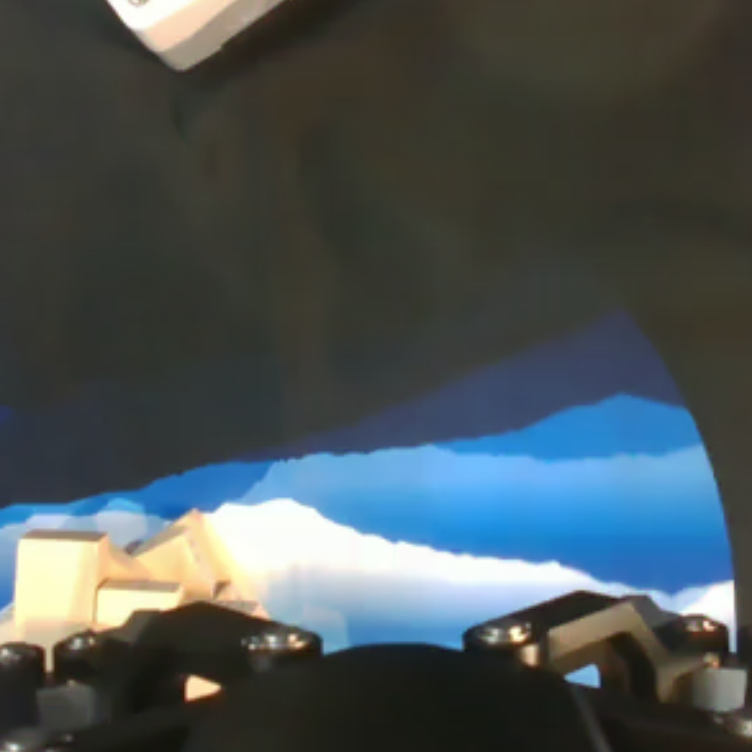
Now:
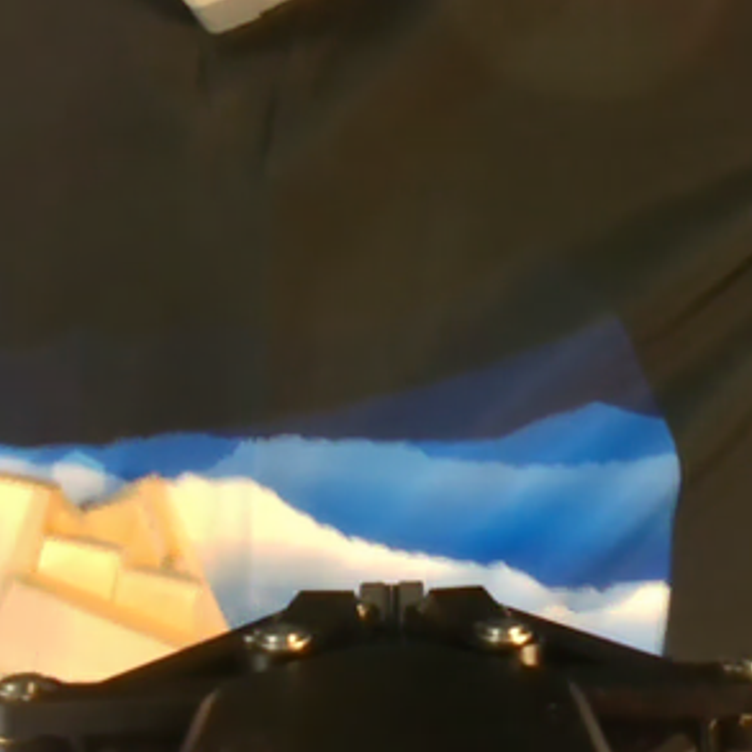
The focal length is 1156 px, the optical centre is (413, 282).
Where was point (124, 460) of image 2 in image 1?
[163, 499]
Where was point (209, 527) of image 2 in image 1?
[254, 552]
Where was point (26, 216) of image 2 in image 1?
[29, 279]
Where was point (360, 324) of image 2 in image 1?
[370, 333]
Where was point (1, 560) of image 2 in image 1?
[61, 614]
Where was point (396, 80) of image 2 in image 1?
[368, 90]
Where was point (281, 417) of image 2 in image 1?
[307, 434]
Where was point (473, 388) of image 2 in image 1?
[489, 378]
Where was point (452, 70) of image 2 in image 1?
[421, 71]
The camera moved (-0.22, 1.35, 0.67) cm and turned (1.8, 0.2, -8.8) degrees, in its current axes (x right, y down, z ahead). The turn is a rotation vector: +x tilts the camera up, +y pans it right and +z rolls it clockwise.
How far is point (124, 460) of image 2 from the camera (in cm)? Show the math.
Match in image 1: (163, 499)
Lens distortion: small
Corrected for the turn = (163, 499) rotated by (-1.8, -0.2, 8.8) degrees = (124, 495)
Disparity in y = 495 - 460 = 35 px
Pixels from centre = 495 - 282 = 213 px
Depth = (focal length * move down - pixels from centre * move ahead) / disparity = (1156 * 1.35 - 213 * 0.67) / 35 = (1560.6 - 142.71) / 35 = 1417.89 / 35 = 40.5 cm
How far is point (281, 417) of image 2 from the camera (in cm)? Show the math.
Match in image 1: (307, 434)
Lens distortion: small
Corrected for the turn = (307, 434) rotated by (-1.8, -0.2, 8.8) degrees = (278, 453)
Disparity in y = 453 - 417 = 36 px
Pixels from centre = 453 - 282 = 171 px
Depth = (focal length * move down - pixels from centre * move ahead) / disparity = (1156 * 1.35 - 171 * 0.67) / 36 = (1560.6 - 114.57) / 36 = 1446.03 / 36 = 40.2 cm
